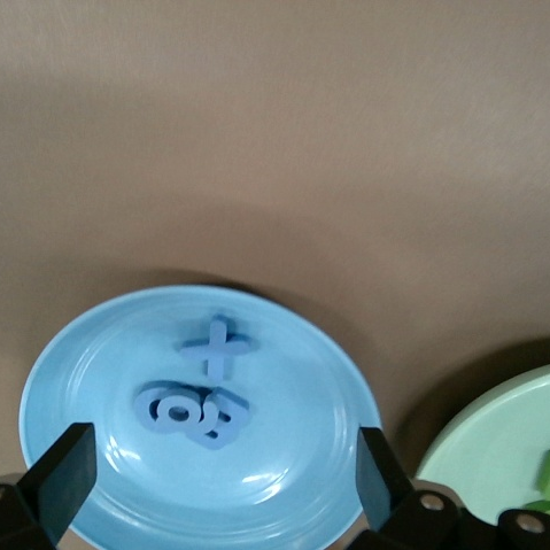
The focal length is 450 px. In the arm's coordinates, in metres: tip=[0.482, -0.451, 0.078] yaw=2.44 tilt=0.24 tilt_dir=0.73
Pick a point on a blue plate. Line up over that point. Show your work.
Blue plate: at (115, 379)
Spot straight below the gripper: (239, 353)
Gap right in the picture ≈ -0.072 m
Gap up in the picture ≈ -0.020 m
Picture right, in the arm's axes = (cos(yaw), sin(yaw)) = (cos(2.44), sin(2.44)) = (-0.764, 0.645)
Picture up, in the arm's axes = (-sin(yaw), cos(yaw)) = (-0.645, -0.764)
Move = gap right · picture right + gap up · picture up = -0.072 · (-0.764, 0.645) + (-0.020) · (-0.645, -0.764) = (0.068, -0.031) m
Goal = tip + move = (0.482, -0.451) + (0.068, -0.031) = (0.550, -0.482) m
Distance to move = √(0.068² + (-0.031)²) = 0.075 m
Lined up before moving (within 0.02 m)? 0.075 ≥ 0.02, so no
